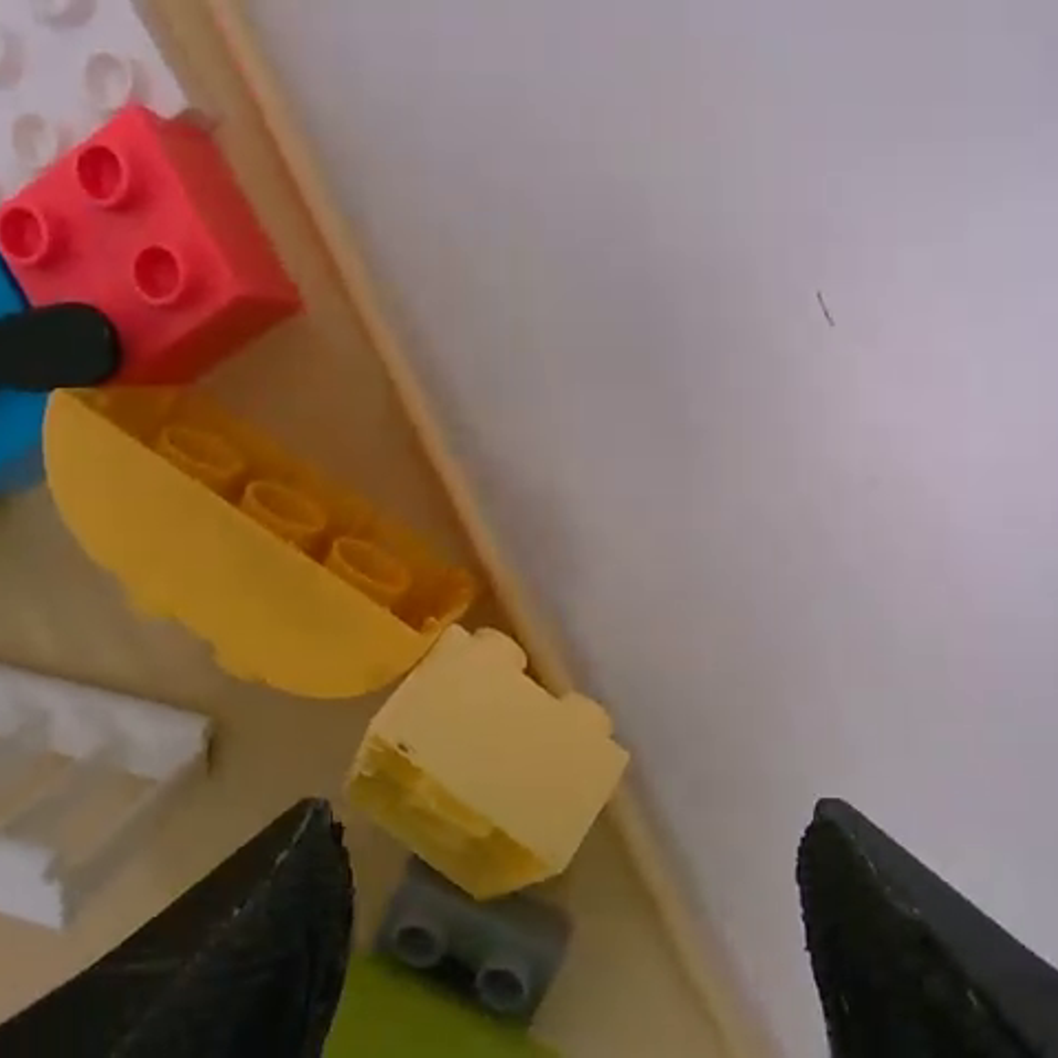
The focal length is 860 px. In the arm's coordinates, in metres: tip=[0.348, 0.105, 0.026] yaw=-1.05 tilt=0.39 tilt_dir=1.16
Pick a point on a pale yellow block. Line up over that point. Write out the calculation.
Pale yellow block: pixel (497, 761)
Where the gripper would land: (615, 751)
Offset right in the picture ≈ -0.016 m
Offset up in the picture ≈ 0.001 m
Picture right, in the arm's axes = (cos(yaw), sin(yaw)) = (cos(-1.05), sin(-1.05)) = (0.498, -0.867)
Picture up, in the arm's axes = (-sin(yaw), cos(yaw)) = (0.867, 0.498)
Move = offset right × picture right + offset up × picture up = -0.016 × (0.498, -0.867) + 0.001 × (0.867, 0.498) = (-0.007, 0.014) m
Target = tip + move = (0.348, 0.105) + (-0.007, 0.014) = (0.341, 0.119) m
Length of the move = √((-0.007)² + 0.014²) = 0.016 m
Already lined up (within 0.02 m)? 0.016 < 0.02, so yes
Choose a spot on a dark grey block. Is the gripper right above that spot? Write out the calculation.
Dark grey block: pixel (472, 937)
Where the gripper would land: (615, 751)
Offset right in the picture ≈ -0.025 m
Offset up in the picture ≈ -0.038 m
Picture right, in the arm's axes = (cos(yaw), sin(yaw)) = (cos(-1.05), sin(-1.05)) = (0.498, -0.867)
Picture up, in the arm's axes = (-sin(yaw), cos(yaw)) = (0.867, 0.498)
Move = offset right × picture right + offset up × picture up = -0.025 × (0.498, -0.867) + (-0.038) × (0.867, 0.498) = (-0.045, 0.003) m
Target = tip + move = (0.348, 0.105) + (-0.045, 0.003) = (0.303, 0.108) m
Length of the move = √((-0.045)² + 0.003²) = 0.045 m
Lined up (within 0.02 m)? 0.045 ≥ 0.02, so no
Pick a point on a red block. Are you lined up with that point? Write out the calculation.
Red block: pixel (150, 245)
Where the gripper would land: (615, 751)
Offset right in the picture ≈ -0.067 m
Offset up in the picture ≈ 0.072 m
Picture right, in the arm's axes = (cos(yaw), sin(yaw)) = (cos(-1.05), sin(-1.05)) = (0.498, -0.867)
Picture up, in the arm's axes = (-sin(yaw), cos(yaw)) = (0.867, 0.498)
Move = offset right × picture right + offset up × picture up = -0.067 × (0.498, -0.867) + 0.072 × (0.867, 0.498) = (0.029, 0.094) m
Target = tip + move = (0.348, 0.105) + (0.029, 0.094) = (0.377, 0.199) m
Length of the move = √(0.029² + 0.094²) = 0.098 m
Lined up (within 0.02 m)? 0.098 ≥ 0.02, so no
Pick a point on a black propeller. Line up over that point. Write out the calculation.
Black propeller: pixel (5, 355)
Where the gripper would land: (615, 751)
Offset right in the picture ≈ -0.091 m
Offset up in the picture ≈ 0.057 m
Picture right, in the arm's axes = (cos(yaw), sin(yaw)) = (cos(-1.05), sin(-1.05)) = (0.498, -0.867)
Picture up, in the arm's axes = (-sin(yaw), cos(yaw)) = (0.867, 0.498)
Move = offset right × picture right + offset up × picture up = -0.091 × (0.498, -0.867) + 0.057 × (0.867, 0.498) = (0.004, 0.107) m
Target = tip + move = (0.348, 0.105) + (0.004, 0.107) = (0.352, 0.212) m
Length of the move = √(0.004² + 0.107²) = 0.107 m
Already lined up (within 0.02 m)? 0.107 ≥ 0.02, so no
